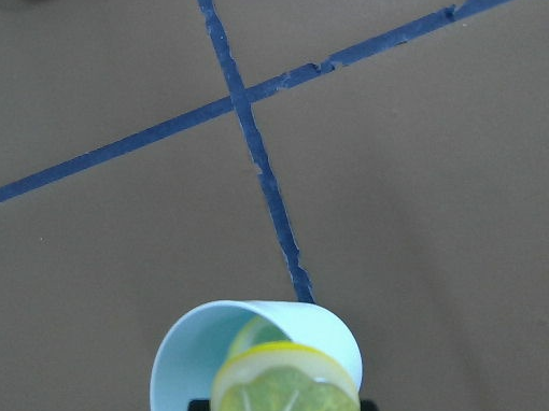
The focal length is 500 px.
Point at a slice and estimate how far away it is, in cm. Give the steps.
Position in the image: (278, 379)
Edges: (215, 379), (351, 379)
Size in the image = 351 - 215 = 136 px
Real size ≈ 4.0 cm
Depth = focal length * real size / size in the image = 500 * 4.0 / 136 = 14.7 cm
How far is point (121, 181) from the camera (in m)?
0.313
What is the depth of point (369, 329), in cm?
26.3
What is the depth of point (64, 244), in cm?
31.6
